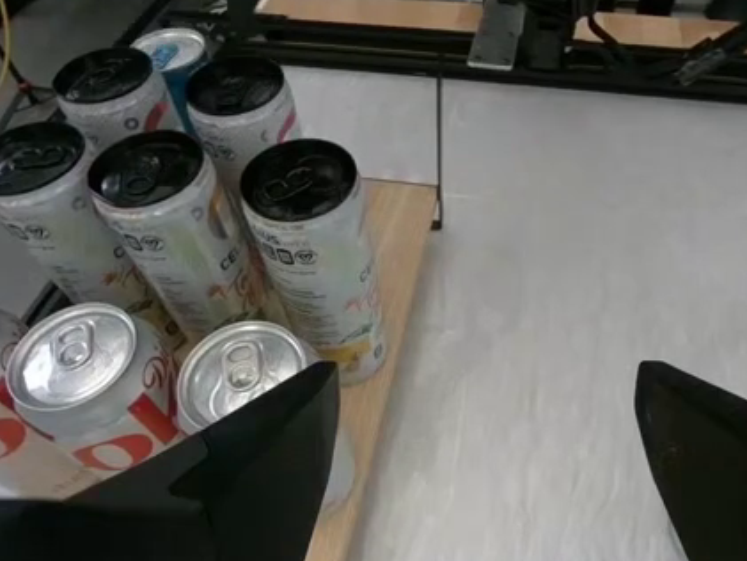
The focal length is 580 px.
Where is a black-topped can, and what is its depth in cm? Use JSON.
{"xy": [109, 84], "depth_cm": 31.5}
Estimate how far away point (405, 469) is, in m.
0.382
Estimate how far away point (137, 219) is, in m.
0.261
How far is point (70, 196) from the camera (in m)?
0.275
